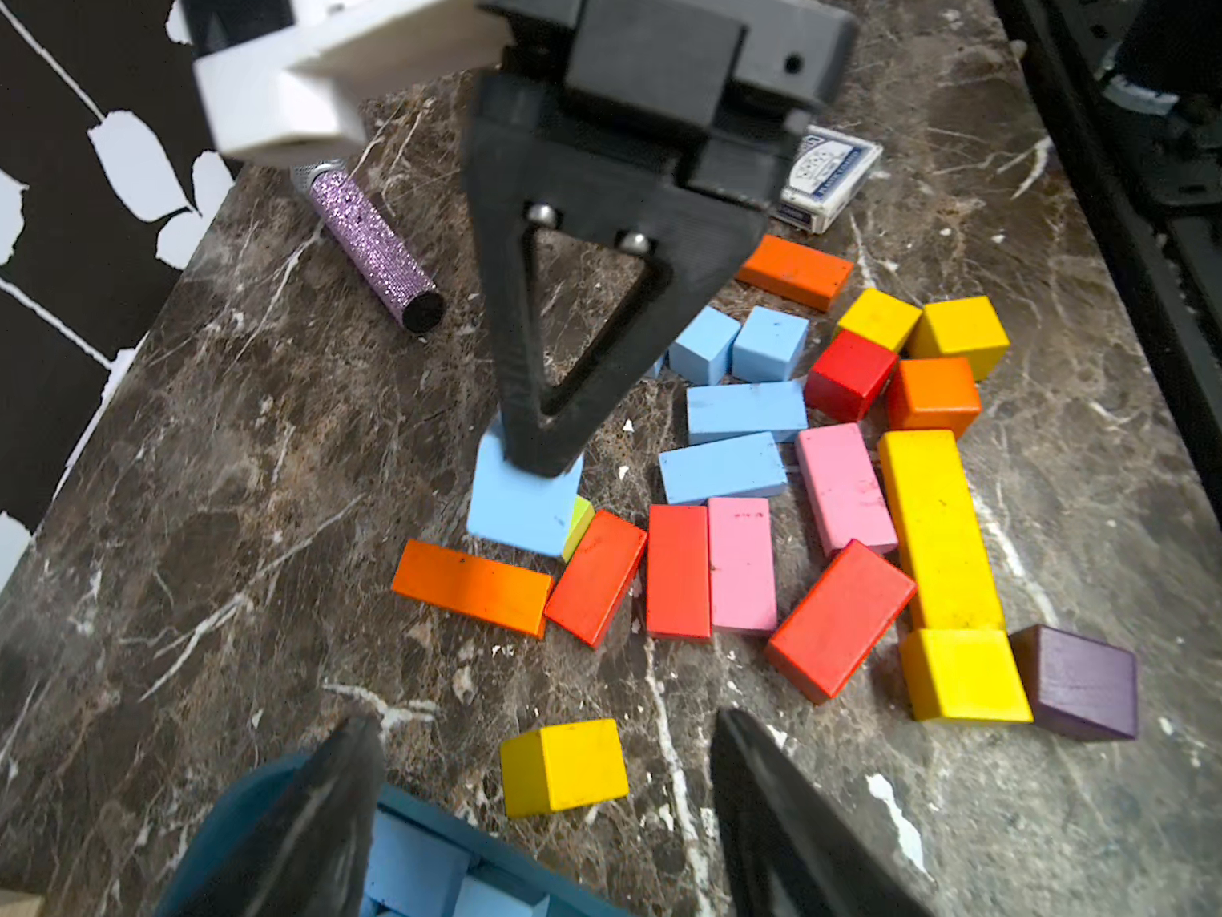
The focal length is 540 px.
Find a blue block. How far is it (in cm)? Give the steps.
Location: (734, 466)
Endpoints: (664, 482), (782, 461)
Size in pixels = sqrt((782 - 664)**2 + (482 - 461)**2) = 120 px
Physical size ~ 6.1 cm
Distance = focal length * physical size / size in pixels = 540 * 6.1 / 120 = 27.4 cm
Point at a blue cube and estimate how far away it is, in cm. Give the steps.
Location: (771, 343)
Endpoints: (737, 339), (800, 357)
Size in pixels = sqrt((800 - 737)**2 + (357 - 339)**2) = 66 px
Physical size ~ 3.3 cm
Distance = focal length * physical size / size in pixels = 540 * 3.3 / 66 = 27.0 cm
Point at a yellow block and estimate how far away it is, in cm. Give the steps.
Location: (562, 764)
Endpoints: (503, 779), (622, 755)
Size in pixels = sqrt((622 - 503)**2 + (779 - 755)**2) = 121 px
Physical size ~ 5.6 cm
Distance = focal length * physical size / size in pixels = 540 * 5.6 / 121 = 25.0 cm
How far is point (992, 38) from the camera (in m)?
0.399
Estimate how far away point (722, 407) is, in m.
0.300
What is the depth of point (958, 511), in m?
0.245
